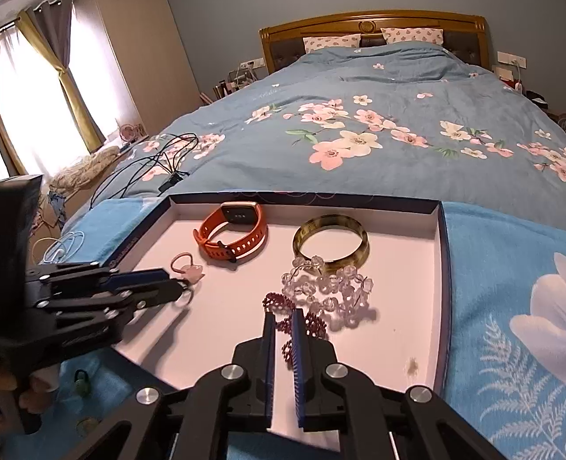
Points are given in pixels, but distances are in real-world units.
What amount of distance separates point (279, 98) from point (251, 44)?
1.73 metres

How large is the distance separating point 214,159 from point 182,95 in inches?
94.95

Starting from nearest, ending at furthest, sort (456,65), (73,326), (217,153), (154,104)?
(73,326)
(217,153)
(456,65)
(154,104)

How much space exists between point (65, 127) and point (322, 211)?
266.4cm

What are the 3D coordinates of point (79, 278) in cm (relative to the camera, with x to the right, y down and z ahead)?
(-16.2, 3.4, 16.9)

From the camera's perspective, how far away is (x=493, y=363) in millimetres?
113

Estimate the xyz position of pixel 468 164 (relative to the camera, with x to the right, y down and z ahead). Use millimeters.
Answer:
(341, -129, 407)

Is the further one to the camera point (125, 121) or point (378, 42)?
point (125, 121)

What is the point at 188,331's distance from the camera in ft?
0.62

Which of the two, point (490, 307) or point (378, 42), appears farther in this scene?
point (378, 42)

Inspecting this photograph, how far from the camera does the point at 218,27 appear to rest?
2.02 meters

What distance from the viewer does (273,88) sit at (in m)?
1.21

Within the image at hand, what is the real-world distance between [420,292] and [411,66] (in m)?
1.55

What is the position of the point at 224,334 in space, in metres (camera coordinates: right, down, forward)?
(-0.042, 0.074, 0.181)

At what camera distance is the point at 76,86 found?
1649 mm

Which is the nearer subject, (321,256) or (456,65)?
(321,256)

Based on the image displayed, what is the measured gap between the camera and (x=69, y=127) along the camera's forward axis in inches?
69.85

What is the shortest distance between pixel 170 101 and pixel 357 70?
1.95 m

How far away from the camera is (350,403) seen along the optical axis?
0.194 feet

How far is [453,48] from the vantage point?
1.28 meters

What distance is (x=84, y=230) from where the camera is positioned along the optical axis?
38.8 centimetres

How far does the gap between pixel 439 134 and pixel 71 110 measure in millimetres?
2685

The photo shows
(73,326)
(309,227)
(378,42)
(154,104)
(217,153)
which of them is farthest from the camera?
(154,104)
